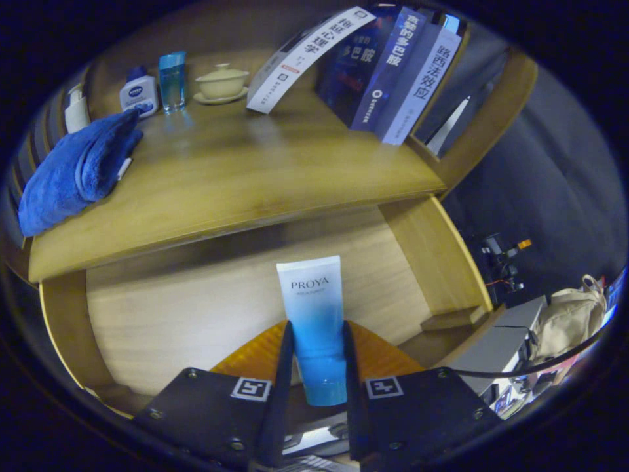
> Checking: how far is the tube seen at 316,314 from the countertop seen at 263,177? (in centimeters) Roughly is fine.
13 cm
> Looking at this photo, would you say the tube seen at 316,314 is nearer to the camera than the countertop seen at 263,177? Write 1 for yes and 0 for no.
1
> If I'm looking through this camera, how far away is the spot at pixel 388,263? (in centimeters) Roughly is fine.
28 cm
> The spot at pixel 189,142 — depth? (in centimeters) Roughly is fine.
19 cm
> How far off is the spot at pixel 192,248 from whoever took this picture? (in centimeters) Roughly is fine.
24 cm
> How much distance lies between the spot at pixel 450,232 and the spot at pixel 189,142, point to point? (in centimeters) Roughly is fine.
32 cm
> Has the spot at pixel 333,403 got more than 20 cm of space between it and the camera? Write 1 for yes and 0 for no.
0
